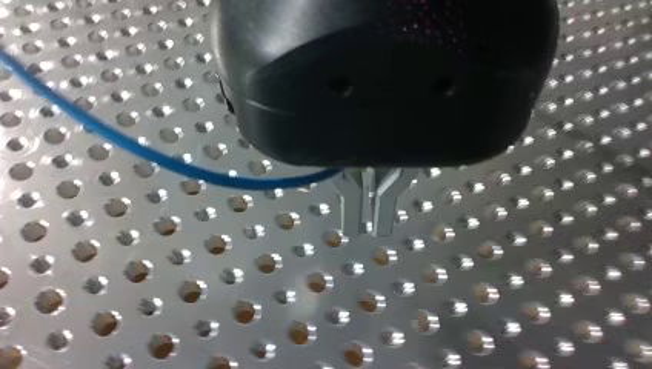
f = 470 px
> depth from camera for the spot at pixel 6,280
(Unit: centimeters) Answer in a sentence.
Relative to the camera, the spot at pixel 6,280 sits at a depth of 15.6 cm.
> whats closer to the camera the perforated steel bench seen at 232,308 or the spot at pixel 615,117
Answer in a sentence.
Measured from the camera, the closer of the perforated steel bench seen at 232,308 and the spot at pixel 615,117 is the perforated steel bench seen at 232,308.
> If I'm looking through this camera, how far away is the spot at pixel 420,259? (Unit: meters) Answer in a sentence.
In camera coordinates, the spot at pixel 420,259 has a depth of 0.183 m.
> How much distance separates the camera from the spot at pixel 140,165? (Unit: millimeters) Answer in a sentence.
The spot at pixel 140,165 lies at roughly 189 mm from the camera.
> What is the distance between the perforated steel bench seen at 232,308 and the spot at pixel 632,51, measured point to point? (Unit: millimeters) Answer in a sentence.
The distance of the perforated steel bench seen at 232,308 from the spot at pixel 632,51 is about 282 mm.
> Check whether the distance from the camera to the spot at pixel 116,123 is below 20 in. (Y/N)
Y
